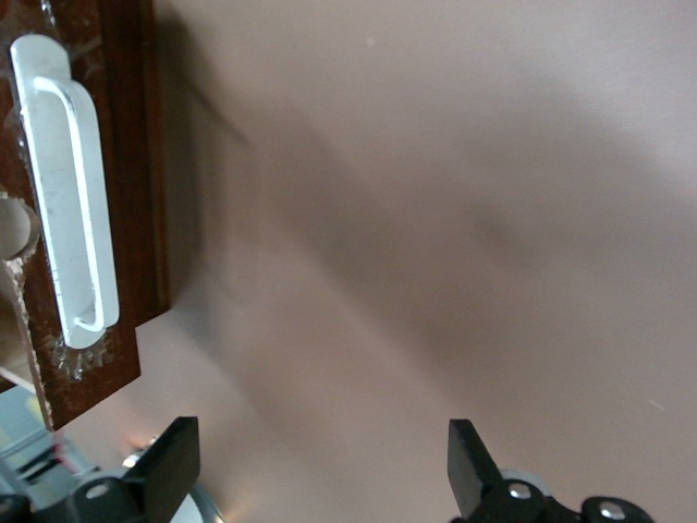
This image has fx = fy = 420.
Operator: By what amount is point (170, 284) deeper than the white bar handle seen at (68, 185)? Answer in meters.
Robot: 0.185
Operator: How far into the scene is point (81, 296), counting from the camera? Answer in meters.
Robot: 0.320
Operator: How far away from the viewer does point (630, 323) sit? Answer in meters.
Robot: 0.256
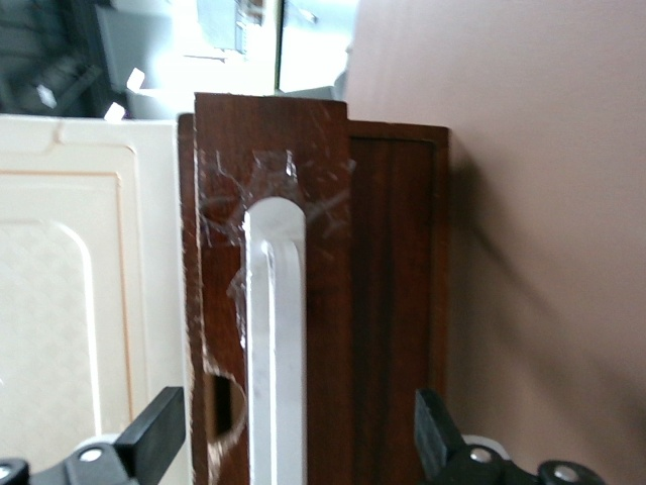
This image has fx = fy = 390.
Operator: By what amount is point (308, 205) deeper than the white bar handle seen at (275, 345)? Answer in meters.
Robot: 0.029
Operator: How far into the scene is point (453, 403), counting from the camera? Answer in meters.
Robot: 0.268
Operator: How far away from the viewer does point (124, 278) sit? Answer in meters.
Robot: 0.286
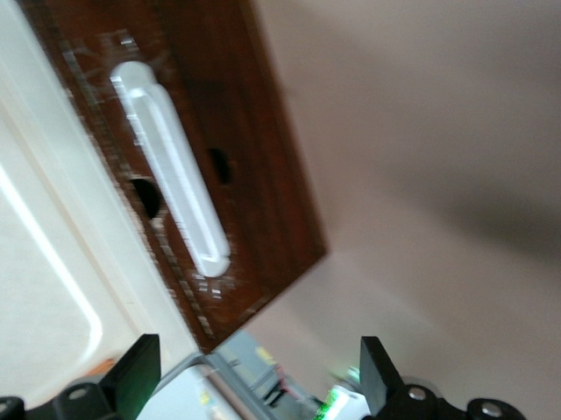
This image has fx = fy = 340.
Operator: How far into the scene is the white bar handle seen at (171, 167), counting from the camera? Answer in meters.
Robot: 0.301
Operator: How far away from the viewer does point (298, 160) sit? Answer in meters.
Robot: 0.390
